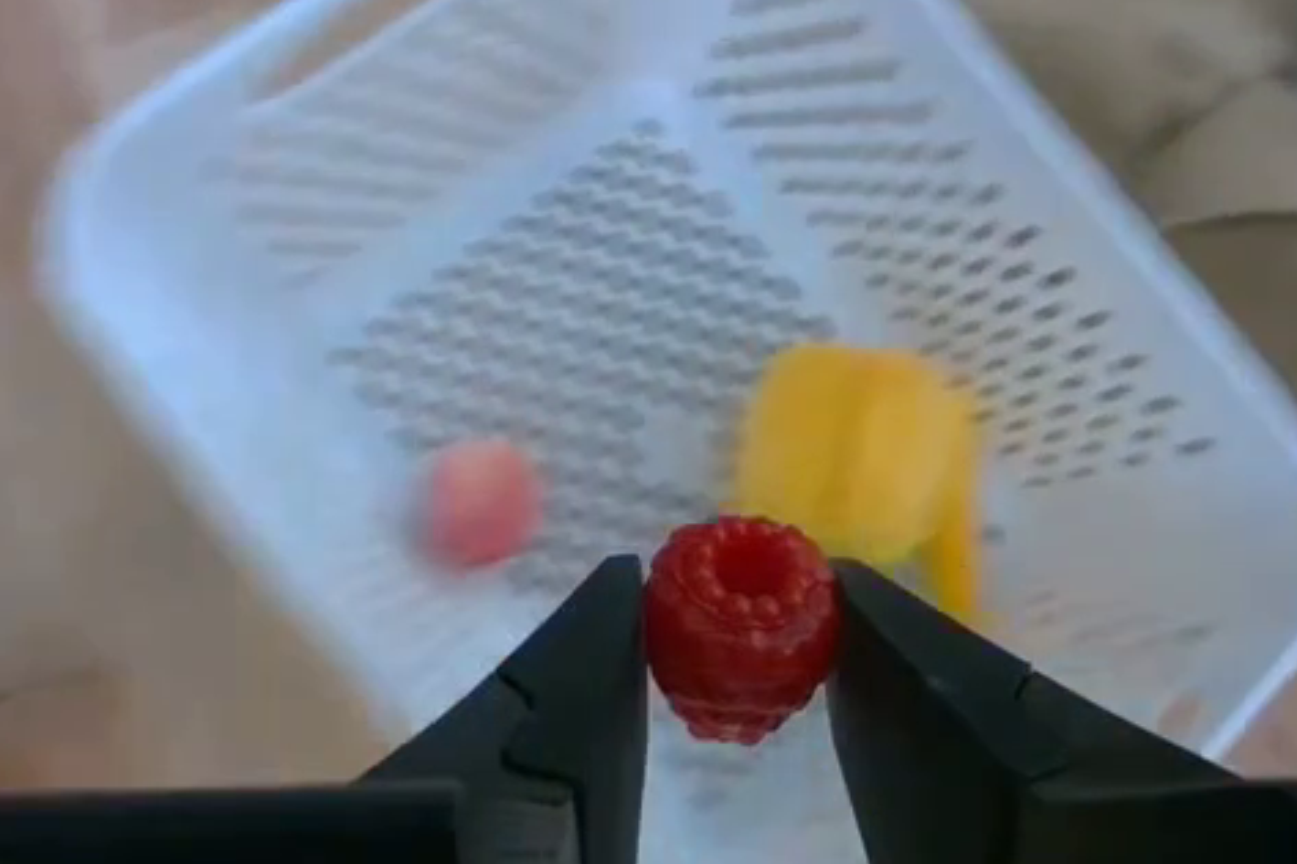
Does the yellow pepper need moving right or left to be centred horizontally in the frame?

left

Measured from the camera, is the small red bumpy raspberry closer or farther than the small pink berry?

closer

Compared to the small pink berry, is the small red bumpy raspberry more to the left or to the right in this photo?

right

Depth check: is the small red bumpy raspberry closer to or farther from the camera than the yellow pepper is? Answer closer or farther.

closer

